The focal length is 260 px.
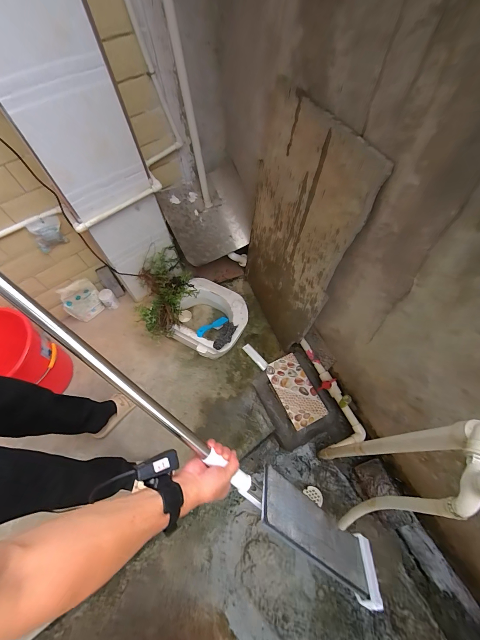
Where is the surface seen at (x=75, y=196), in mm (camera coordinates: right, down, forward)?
(-583, -436, 934)

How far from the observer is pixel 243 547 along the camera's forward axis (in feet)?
3.254

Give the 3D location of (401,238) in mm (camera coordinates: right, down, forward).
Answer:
(356, -179, 580)

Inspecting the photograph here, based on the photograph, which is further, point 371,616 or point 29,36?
point 371,616

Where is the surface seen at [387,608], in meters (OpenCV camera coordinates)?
(0.503, 0.981, 0.897)

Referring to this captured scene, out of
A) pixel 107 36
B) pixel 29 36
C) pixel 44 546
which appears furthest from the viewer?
pixel 107 36

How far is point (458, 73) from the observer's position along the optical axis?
1.325 feet

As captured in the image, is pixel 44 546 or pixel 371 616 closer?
pixel 44 546

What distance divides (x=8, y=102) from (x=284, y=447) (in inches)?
56.36

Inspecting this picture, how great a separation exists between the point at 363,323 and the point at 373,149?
0.482 metres

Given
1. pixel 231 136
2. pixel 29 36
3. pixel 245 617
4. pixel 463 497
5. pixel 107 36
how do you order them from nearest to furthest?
pixel 463 497
pixel 29 36
pixel 107 36
pixel 245 617
pixel 231 136

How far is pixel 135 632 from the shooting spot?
88.5cm

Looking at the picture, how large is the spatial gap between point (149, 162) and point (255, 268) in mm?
656

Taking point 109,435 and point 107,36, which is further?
point 109,435

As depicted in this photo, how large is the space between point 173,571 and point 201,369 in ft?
2.453

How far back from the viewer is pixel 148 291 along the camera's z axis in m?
1.329

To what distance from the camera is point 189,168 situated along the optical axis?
4.140ft

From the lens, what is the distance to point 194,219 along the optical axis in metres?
1.286

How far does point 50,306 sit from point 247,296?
97.9 cm

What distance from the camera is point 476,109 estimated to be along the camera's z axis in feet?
1.275

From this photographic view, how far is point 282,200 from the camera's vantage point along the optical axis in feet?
3.002

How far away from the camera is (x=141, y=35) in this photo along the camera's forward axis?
87.4cm

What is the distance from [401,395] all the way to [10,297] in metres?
0.956
